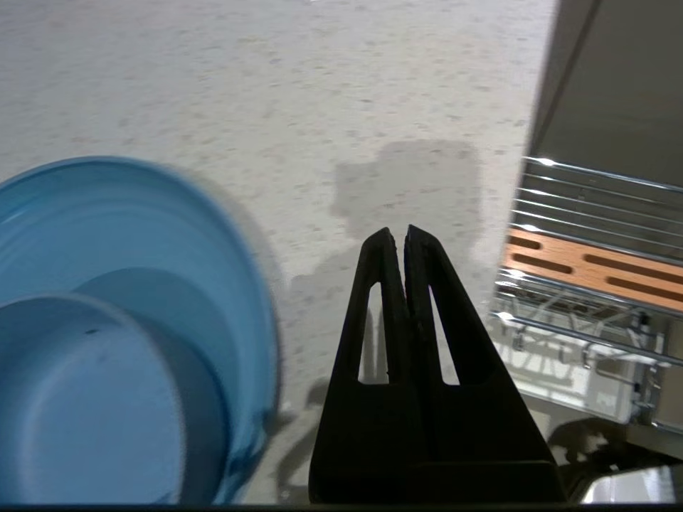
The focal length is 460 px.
the spot at pixel (198, 407) distance from viewpoint (m): 0.17
the spot at pixel (186, 337) depth estimate (m): 0.21
estimated depth of the spot at pixel (255, 463) (m): 0.19
viewer distance to the spot at pixel (182, 344) (m): 0.20
distance from camera to the spot at pixel (145, 355) (m): 0.20
point-to-point distance the spot at pixel (225, 434)–the spot at pixel (186, 337) (m): 0.05
